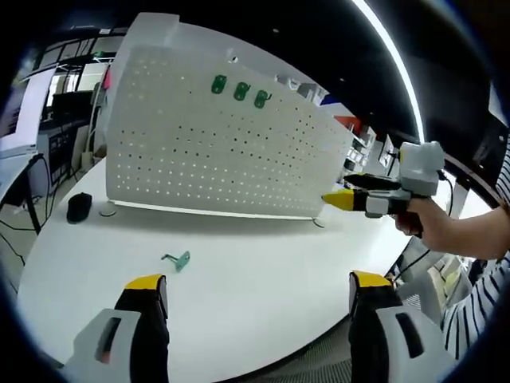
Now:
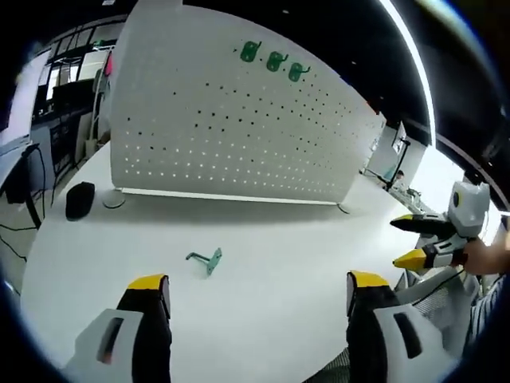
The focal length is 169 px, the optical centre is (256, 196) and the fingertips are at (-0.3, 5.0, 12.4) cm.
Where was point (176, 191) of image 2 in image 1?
[161, 206]
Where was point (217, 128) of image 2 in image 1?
[196, 153]
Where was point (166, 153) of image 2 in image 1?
[151, 173]
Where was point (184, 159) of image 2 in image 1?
[166, 179]
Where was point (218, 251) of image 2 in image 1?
[186, 253]
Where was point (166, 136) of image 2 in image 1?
[152, 158]
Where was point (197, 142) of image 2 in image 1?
[178, 164]
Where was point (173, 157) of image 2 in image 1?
[157, 177]
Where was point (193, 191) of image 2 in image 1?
[176, 206]
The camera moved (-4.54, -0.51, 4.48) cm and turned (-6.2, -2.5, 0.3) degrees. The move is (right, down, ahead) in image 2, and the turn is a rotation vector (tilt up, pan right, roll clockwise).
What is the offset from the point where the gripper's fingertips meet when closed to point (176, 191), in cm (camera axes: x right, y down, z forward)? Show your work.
Same point in image 1: (161, 206)
Lens distortion: too large to triangulate
Depth ≈ 32.5 cm
Right of the camera ≈ -16.7 cm
Down from the camera ≈ -1.0 cm
Offset = (right, down, depth) - fingertips = (-16.7, -1.0, 32.5) - (-0.3, 5.0, 12.4) = (-16.4, -6.0, 20.1) cm
Between the fingers? no
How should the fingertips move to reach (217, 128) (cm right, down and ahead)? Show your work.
Same point in image 1: (196, 153)
Lens distortion: too large to triangulate
Depth ≈ 28.8 cm
Right of the camera ≈ -7.3 cm
Down from the camera ≈ -12.5 cm
Offset = (right, down, depth) - fingertips = (-7.3, -12.5, 28.8) - (-0.3, 5.0, 12.4) = (-7.0, -17.5, 16.4) cm
Between the fingers? no
